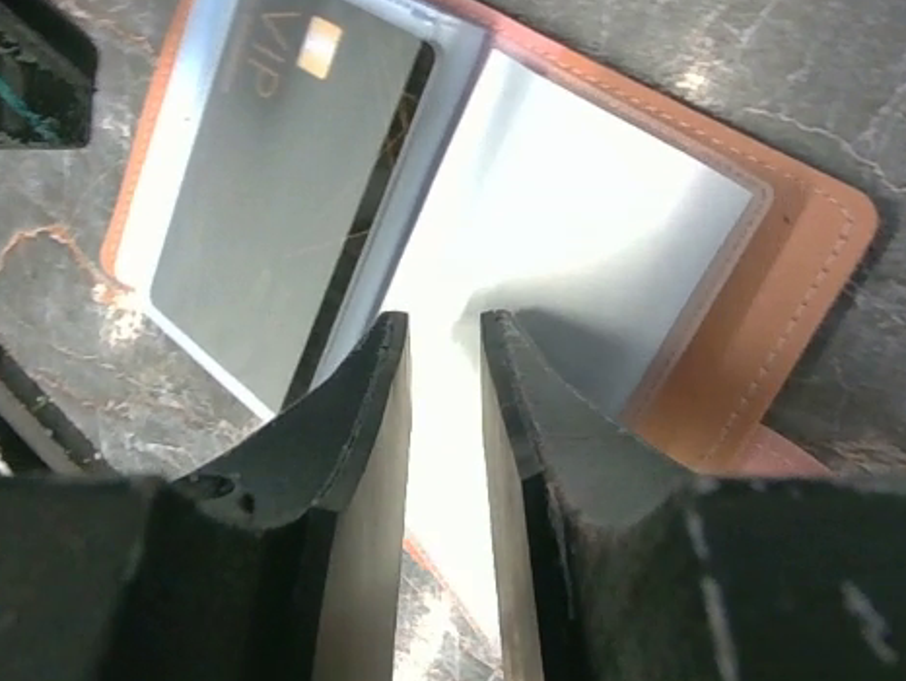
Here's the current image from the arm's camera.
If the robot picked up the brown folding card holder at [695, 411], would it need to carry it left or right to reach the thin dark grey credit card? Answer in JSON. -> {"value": "left"}
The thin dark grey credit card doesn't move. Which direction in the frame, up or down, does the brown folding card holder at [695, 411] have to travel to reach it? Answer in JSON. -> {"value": "up"}
